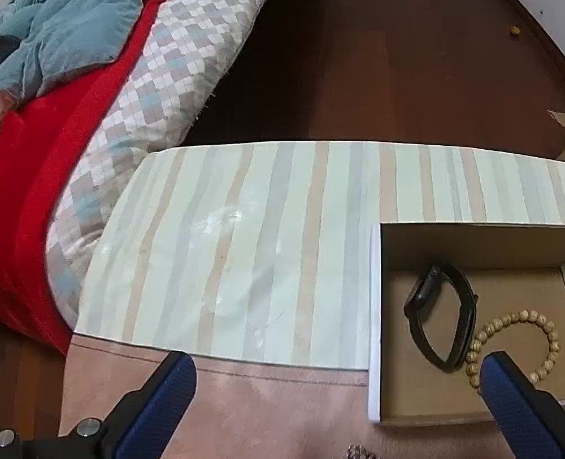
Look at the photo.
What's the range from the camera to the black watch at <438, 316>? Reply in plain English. I'd estimate 23.2 cm.
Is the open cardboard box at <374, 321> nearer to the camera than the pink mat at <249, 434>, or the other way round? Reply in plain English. The open cardboard box, it seems.
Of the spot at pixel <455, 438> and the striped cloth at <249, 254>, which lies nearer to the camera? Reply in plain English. It's the spot at pixel <455, 438>.
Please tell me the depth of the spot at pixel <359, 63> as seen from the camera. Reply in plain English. Somewhere near 111.0 cm.
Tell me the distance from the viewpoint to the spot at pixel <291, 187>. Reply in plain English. It's 31.9 cm away.
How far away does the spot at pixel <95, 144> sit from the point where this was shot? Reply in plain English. Roughly 37.9 cm from the viewpoint.
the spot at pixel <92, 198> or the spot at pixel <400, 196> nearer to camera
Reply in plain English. The nearer one is the spot at pixel <400, 196>.
